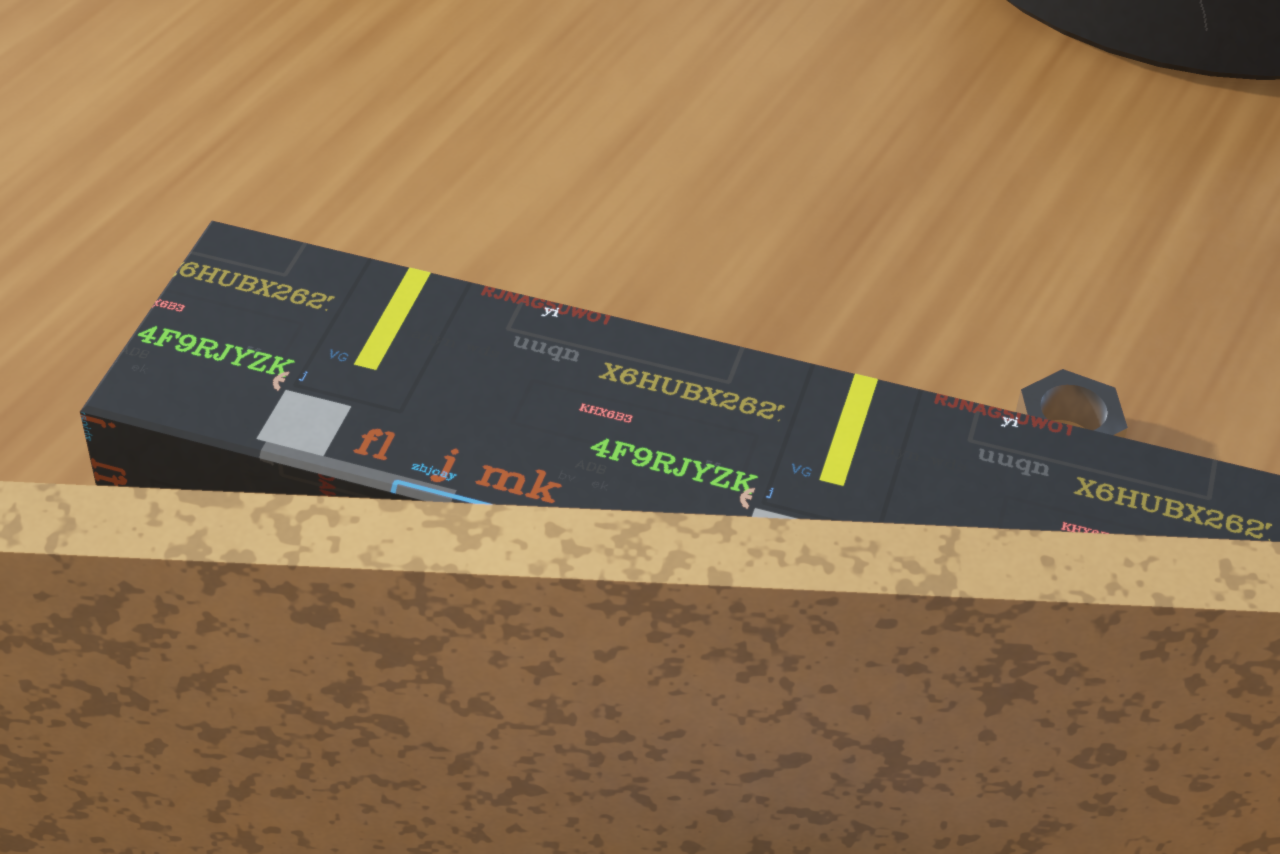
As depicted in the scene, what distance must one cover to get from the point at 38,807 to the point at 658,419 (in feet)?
0.325

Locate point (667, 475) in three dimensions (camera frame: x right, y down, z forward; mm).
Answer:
(4, 7, 295)

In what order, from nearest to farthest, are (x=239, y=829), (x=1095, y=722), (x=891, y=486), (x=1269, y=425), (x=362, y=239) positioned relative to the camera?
(x=1095, y=722) → (x=239, y=829) → (x=891, y=486) → (x=1269, y=425) → (x=362, y=239)

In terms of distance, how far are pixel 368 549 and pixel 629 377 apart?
0.082 m

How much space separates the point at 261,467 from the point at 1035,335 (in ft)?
0.479

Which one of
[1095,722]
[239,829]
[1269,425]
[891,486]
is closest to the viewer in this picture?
[1095,722]

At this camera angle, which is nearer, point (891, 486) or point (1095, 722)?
point (1095, 722)

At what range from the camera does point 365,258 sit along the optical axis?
1.062 ft

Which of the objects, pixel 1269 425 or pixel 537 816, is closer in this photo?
pixel 537 816

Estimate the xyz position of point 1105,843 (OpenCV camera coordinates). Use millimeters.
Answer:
(59, 53, 268)

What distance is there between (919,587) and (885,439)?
0.228 feet

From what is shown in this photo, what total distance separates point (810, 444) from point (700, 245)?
9.3 centimetres

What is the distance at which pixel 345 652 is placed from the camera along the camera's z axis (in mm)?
244

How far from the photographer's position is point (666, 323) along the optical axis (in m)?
0.371

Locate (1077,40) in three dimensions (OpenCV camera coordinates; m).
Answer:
(0.090, -0.079, 0.434)

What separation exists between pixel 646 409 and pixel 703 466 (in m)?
0.013

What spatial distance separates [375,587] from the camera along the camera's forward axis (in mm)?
235

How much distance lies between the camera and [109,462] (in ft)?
1.005

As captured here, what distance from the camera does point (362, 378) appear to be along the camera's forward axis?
30.6 cm

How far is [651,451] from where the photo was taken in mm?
298

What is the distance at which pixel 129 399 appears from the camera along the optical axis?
0.301 metres

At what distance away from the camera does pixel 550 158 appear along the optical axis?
40.1cm

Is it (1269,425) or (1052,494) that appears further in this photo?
(1269,425)
